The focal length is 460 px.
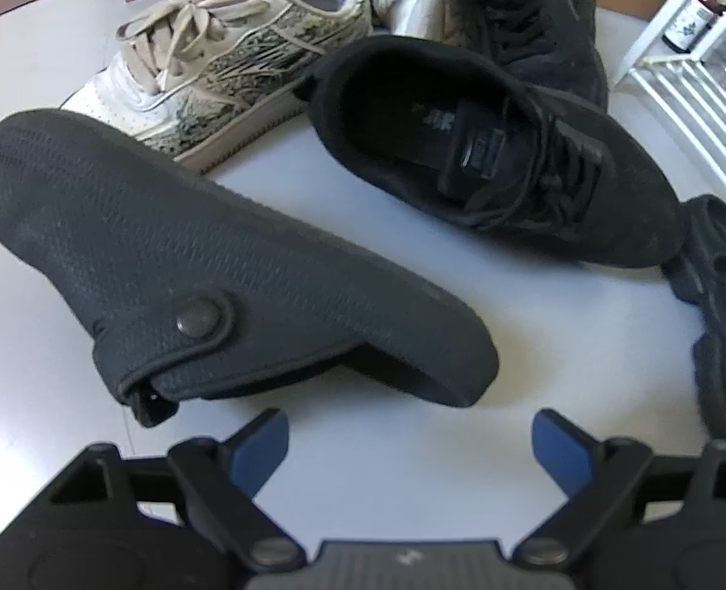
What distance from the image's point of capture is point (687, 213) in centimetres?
32.0

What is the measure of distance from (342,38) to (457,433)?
28.8 centimetres

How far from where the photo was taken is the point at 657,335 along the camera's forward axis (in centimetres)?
32.2

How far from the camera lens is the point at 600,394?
11.46 inches

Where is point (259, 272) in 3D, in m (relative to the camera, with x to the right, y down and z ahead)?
(-0.040, -0.009, 0.174)

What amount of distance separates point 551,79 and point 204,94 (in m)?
0.255

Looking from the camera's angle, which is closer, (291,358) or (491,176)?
(291,358)

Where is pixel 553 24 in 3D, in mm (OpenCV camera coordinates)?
(140, -211, 285)

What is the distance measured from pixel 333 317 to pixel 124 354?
84 millimetres

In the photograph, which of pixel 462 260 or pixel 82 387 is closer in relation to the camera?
pixel 82 387

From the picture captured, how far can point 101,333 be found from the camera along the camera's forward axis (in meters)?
0.157

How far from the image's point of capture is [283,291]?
6.88 inches

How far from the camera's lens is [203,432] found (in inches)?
9.42

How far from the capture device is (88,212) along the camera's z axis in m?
0.162

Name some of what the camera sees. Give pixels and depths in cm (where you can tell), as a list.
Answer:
- black sneaker (493, 168)
- beige sneaker (227, 51): 26.3 cm
- dark grey slip-on shoe (197, 267): 16.8 cm

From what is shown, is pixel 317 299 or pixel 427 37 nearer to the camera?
pixel 317 299

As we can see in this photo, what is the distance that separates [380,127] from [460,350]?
152 millimetres

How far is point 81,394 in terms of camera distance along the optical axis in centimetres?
23.5
